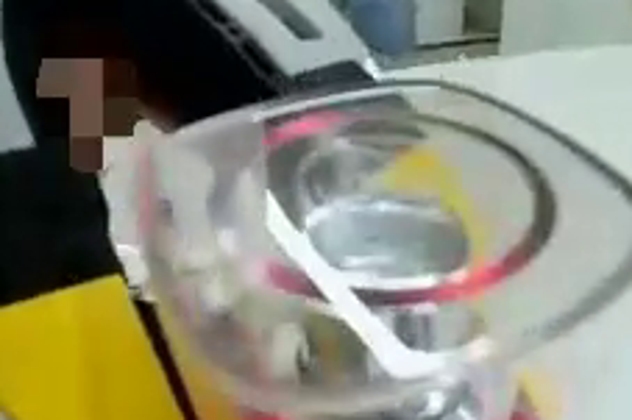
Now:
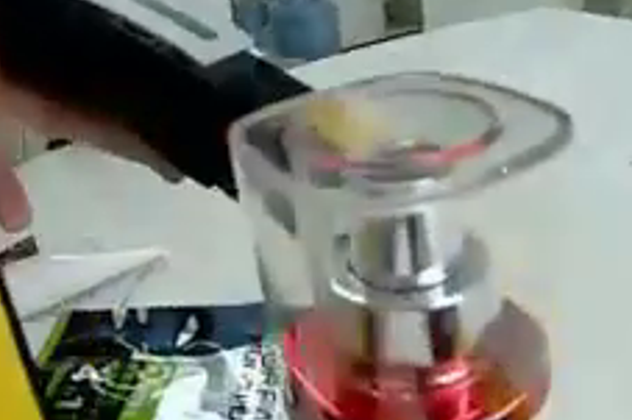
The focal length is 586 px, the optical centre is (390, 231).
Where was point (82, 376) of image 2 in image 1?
hidden
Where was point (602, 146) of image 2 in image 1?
out of view
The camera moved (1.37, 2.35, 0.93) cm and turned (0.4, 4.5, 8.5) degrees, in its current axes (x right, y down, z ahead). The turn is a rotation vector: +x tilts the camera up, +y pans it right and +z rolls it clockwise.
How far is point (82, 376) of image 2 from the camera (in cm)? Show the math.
Match in image 1: hidden, so can't triangulate
Depth ≈ 26.0 cm
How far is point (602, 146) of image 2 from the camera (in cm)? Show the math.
Match in image 1: out of view, so can't triangulate
Depth ≈ 46.1 cm
